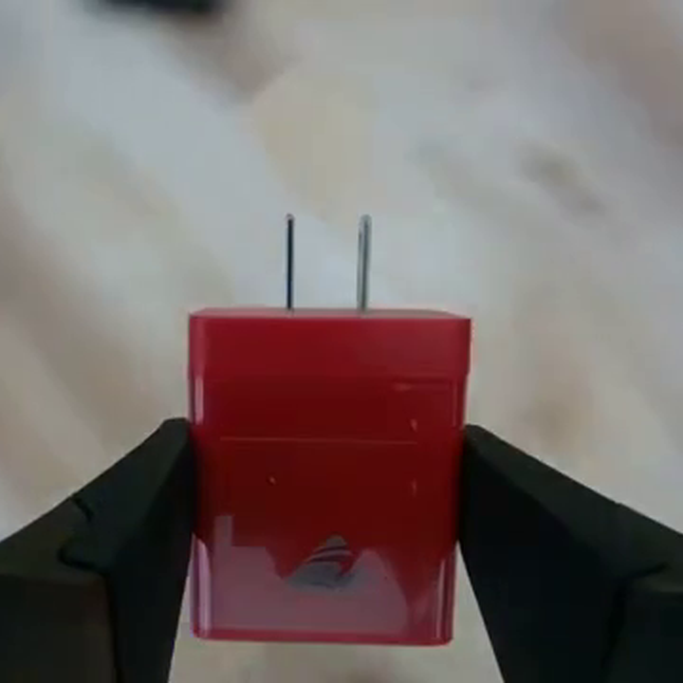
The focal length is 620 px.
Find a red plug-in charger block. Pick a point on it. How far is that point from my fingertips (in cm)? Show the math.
Where the fingertips would meet: pixel (324, 449), depth ~ 10.9 cm
Red plug-in charger block: pixel (327, 387), depth ~ 9.5 cm
Ahead = object depth - fingertip depth = 9.5 - 10.9 = -1.4 cm
Right of the fingertips ~ -0.1 cm
Down from the fingertips ~ -1.2 cm
Total distance = sqrt(ahead**2 + right**2 + down**2) = sqrt((-1.4)**2 + (-0.1)**2 + (-1.2)**2) = 1.8 cm
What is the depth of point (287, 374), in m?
0.10
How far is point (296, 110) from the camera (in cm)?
26.0
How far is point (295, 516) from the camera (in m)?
0.10
